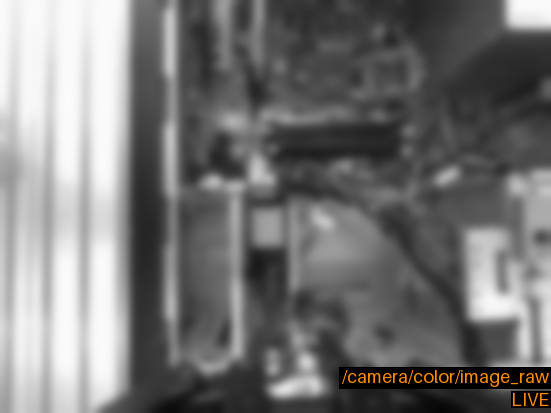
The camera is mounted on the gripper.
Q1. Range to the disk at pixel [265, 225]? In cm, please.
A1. around 22.4 cm

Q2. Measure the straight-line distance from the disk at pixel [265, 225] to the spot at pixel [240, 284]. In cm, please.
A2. around 4.2 cm

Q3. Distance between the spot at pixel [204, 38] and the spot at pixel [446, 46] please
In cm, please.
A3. around 24.6 cm

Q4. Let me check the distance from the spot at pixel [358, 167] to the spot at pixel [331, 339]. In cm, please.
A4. around 26.1 cm

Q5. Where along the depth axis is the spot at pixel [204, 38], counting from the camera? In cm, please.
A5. around 37.0 cm

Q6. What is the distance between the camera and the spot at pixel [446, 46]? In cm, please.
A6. around 31.7 cm

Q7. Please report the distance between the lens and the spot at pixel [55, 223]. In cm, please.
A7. around 37.1 cm

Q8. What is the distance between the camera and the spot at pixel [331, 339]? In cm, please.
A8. around 14.3 cm

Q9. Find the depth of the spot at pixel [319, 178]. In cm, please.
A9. around 33.5 cm

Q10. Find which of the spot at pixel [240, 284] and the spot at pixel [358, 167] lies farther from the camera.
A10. the spot at pixel [358, 167]

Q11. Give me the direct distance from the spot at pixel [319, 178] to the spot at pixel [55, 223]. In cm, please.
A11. around 29.0 cm

